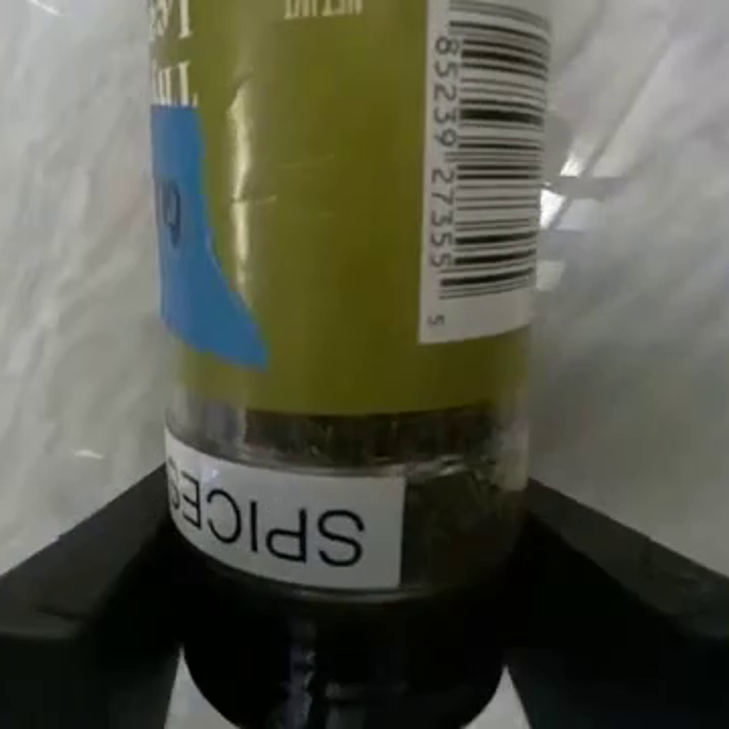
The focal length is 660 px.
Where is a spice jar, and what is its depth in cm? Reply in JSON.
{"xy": [329, 241], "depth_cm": 5.9}
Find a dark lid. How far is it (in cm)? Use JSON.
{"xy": [329, 669], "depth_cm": 6.8}
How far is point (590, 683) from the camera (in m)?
0.068
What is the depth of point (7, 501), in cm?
12.2
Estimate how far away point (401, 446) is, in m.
0.063
